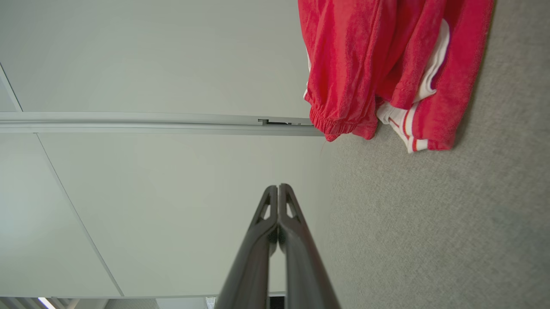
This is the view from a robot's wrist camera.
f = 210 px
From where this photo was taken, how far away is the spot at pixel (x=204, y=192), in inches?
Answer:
about 31.9 inches
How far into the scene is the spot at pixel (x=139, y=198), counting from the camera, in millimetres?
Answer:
about 792 millimetres
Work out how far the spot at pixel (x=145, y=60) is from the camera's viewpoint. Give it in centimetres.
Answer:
about 60.2 centimetres
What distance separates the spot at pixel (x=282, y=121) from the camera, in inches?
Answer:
about 28.5 inches
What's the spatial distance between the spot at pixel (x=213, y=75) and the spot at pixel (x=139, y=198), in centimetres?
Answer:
about 53.3 centimetres
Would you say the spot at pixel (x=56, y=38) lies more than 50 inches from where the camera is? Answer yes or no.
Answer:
no
